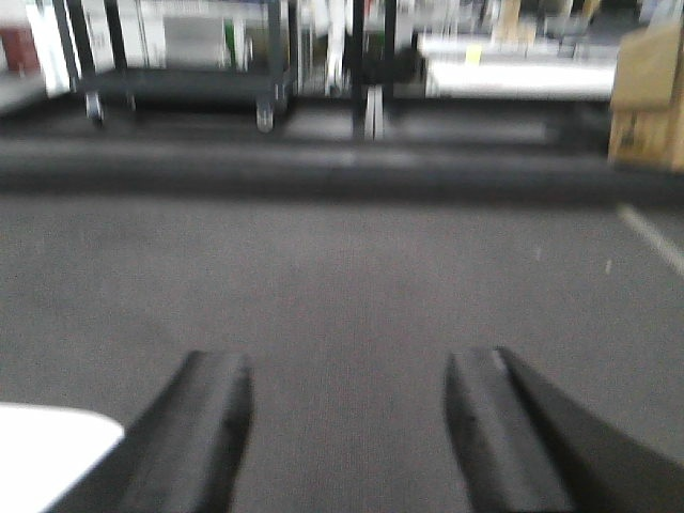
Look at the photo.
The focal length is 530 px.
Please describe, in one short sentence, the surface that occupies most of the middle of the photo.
It is a plain, dark grey surface.

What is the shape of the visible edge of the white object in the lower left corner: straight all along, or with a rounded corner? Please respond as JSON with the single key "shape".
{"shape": "with a rounded corner"}

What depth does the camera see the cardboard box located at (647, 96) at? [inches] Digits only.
39.5

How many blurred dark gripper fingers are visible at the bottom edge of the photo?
Two

